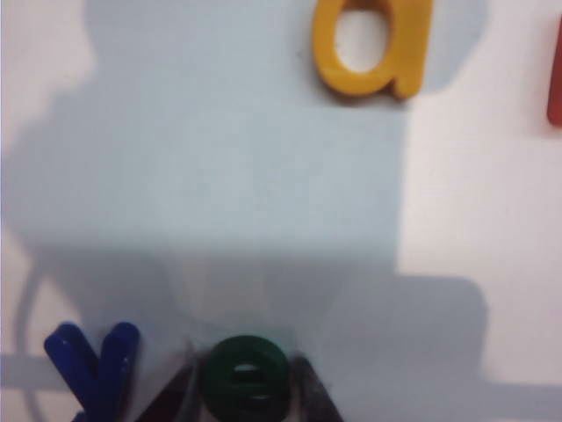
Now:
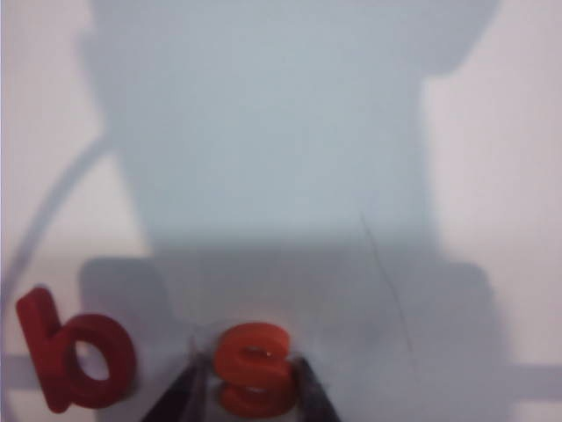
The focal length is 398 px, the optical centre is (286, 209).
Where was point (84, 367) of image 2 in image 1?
out of view
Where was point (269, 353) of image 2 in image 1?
moved
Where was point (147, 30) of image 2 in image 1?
out of view
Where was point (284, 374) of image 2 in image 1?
moved
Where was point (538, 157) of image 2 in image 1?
out of view
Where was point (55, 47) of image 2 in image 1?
out of view
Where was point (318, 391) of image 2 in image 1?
on the gripper
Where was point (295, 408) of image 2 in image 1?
on the gripper
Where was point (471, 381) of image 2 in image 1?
out of view
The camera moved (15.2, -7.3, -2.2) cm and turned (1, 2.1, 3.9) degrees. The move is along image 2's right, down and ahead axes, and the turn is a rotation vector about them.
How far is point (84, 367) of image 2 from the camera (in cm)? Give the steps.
In image 1: out of view, so can't triangulate
Depth by eye ≈ 10.3 cm
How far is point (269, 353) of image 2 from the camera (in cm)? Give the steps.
In image 1: it moved, so can't triangulate
Depth by eye ≈ 9.6 cm
